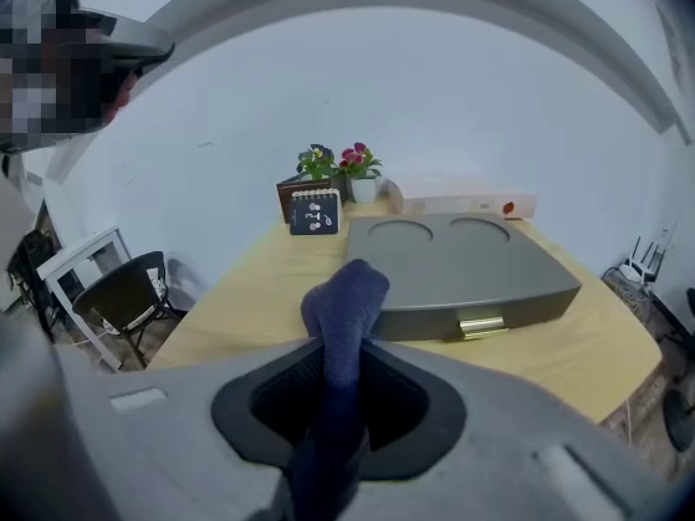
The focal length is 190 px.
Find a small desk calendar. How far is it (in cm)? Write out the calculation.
Position in the image: (315, 214)
Endpoints: (290, 211), (341, 211)
Apparent size = 341 − 290 = 51 px
Physical size ≈ 10.4 cm
Depth = focal length × physical size / apparent size = 190 × 10.4 / 51 = 38.7 cm
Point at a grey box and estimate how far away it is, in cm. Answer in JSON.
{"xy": [453, 270], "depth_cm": 15.6}
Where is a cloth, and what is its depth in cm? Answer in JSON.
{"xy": [340, 311], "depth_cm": 10.3}
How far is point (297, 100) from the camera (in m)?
0.456
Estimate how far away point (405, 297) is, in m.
0.136
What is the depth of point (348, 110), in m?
0.462
